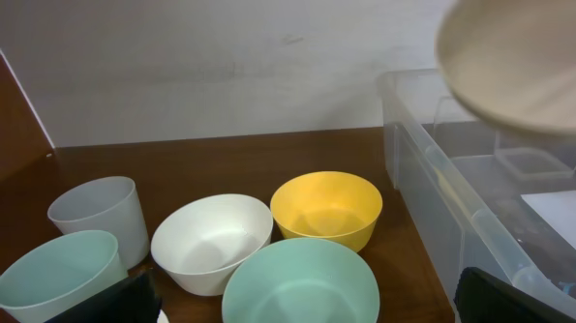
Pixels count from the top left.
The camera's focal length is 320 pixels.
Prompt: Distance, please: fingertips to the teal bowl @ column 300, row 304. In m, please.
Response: That's about 0.202 m.

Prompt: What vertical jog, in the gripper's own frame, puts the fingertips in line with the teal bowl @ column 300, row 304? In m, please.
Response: In the gripper frame, the vertical correction needed to align with the teal bowl @ column 300, row 304 is 0.155 m down.

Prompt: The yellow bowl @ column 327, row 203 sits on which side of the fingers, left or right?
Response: Right, judging by the image.

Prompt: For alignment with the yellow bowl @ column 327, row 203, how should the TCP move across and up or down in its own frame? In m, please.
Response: It's 0.021 m to the right and 0.135 m down in the gripper's frame.

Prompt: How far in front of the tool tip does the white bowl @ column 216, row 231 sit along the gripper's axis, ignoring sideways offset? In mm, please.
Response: Something like 228 mm.

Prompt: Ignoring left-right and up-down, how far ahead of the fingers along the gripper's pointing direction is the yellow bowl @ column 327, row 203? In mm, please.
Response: 270 mm from the fingertips.

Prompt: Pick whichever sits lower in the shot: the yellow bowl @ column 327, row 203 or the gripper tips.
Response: The gripper tips are lower in the shot.

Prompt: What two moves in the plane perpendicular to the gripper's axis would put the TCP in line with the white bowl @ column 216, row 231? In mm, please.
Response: Aligning the claw with the white bowl @ column 216, row 231 in the gripper's own frame takes 110 mm to the left and 148 mm down.

